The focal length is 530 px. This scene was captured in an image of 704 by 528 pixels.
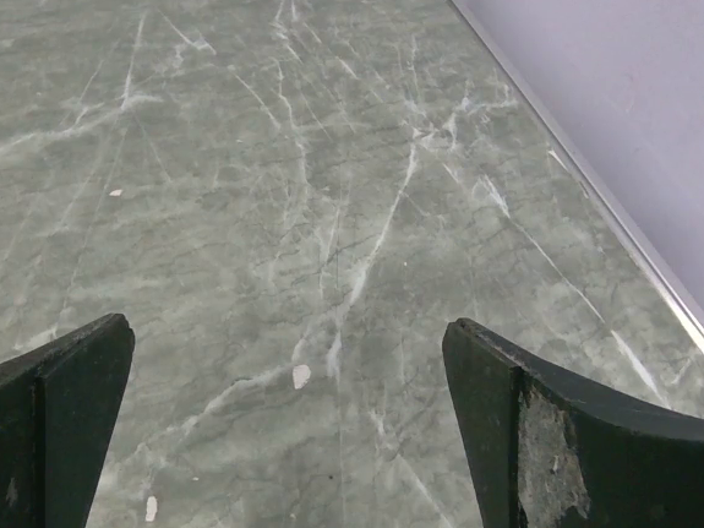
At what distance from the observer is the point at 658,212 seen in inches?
13.70

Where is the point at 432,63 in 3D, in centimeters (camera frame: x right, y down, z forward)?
(5.7, -14.4, 38.5)

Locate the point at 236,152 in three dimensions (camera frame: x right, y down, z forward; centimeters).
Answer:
(-6.5, -6.2, 29.4)

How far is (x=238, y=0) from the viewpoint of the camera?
390mm

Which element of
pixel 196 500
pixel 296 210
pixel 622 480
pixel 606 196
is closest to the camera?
pixel 622 480

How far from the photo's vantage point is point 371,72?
36.3cm

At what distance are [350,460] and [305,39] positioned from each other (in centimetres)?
29.1

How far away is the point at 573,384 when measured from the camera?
97mm

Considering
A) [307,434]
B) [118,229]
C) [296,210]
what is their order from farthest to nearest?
[296,210]
[118,229]
[307,434]

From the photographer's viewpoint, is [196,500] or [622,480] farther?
[196,500]

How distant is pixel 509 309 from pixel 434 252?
1.81 inches

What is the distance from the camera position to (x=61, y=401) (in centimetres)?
10.5

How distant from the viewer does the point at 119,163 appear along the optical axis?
27.3 cm

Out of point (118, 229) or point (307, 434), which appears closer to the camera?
point (307, 434)

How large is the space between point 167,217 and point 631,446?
9.18 inches

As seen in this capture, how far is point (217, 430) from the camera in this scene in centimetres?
20.1

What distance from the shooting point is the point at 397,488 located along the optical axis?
0.666 feet

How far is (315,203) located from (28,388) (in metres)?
0.20

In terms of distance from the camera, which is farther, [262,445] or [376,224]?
[376,224]

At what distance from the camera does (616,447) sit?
0.225ft

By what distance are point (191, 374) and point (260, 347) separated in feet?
0.10

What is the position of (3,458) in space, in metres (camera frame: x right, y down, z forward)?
(-0.058, 0.033, 0.083)

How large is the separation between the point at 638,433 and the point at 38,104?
1.071 feet
